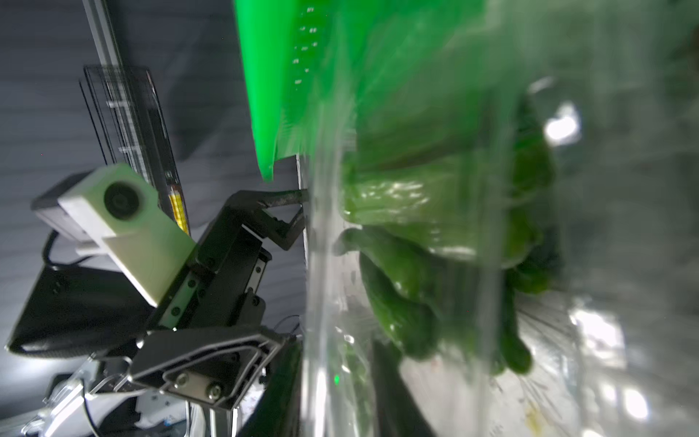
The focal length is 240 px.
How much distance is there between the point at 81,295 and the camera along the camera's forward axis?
0.18 metres

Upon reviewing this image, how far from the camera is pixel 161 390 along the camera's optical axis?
129 mm

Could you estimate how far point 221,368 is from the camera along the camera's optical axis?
14.3cm

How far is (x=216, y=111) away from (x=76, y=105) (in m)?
0.27

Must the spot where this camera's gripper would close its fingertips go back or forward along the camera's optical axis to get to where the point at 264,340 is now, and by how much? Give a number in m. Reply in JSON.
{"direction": "forward", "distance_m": 0.031}

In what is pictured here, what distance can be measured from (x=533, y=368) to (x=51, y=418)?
0.50 meters

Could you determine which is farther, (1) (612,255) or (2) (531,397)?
(2) (531,397)

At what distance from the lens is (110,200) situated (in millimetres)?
138

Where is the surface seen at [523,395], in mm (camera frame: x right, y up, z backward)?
(85, -78, -112)

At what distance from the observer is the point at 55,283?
0.17 m

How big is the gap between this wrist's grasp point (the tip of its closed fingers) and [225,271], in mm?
129

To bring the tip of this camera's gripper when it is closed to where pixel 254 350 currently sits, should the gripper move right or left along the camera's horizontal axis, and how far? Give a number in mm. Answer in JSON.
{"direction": "left", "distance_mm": 45}

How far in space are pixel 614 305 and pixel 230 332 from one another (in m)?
0.15

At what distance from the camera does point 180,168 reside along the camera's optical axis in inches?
23.97

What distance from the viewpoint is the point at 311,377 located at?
3.20 inches

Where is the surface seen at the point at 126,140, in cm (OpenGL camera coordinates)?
(-45.7, 14.7, -52.8)

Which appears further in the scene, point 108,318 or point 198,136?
point 198,136

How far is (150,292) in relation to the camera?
0.16m

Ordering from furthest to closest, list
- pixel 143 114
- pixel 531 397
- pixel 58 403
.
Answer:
pixel 143 114 > pixel 58 403 > pixel 531 397

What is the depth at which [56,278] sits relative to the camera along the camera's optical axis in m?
0.17

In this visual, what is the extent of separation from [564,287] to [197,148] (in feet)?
2.29

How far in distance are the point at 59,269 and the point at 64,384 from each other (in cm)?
20.0

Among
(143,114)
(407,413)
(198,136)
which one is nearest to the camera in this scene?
(407,413)

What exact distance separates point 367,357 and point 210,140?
0.65m

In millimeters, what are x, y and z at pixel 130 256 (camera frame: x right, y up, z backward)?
(-129, -24, -152)

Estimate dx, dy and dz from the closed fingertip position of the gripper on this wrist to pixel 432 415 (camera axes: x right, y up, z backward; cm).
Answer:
(5.5, -6.0, -4.9)

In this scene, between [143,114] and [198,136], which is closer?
[143,114]
